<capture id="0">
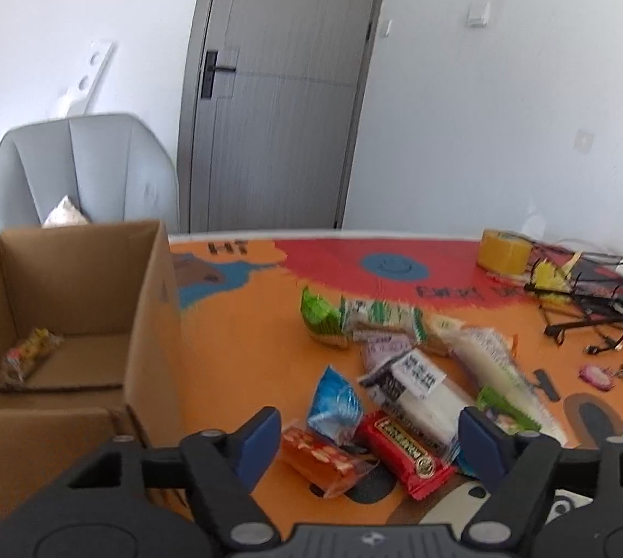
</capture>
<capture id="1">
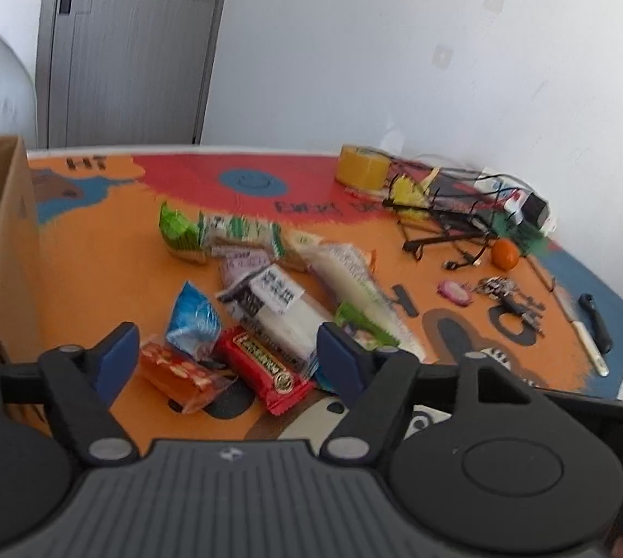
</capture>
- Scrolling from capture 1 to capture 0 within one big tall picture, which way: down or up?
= up
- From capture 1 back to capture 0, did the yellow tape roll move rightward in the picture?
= yes
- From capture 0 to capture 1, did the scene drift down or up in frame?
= up
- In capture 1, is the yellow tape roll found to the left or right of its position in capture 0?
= left
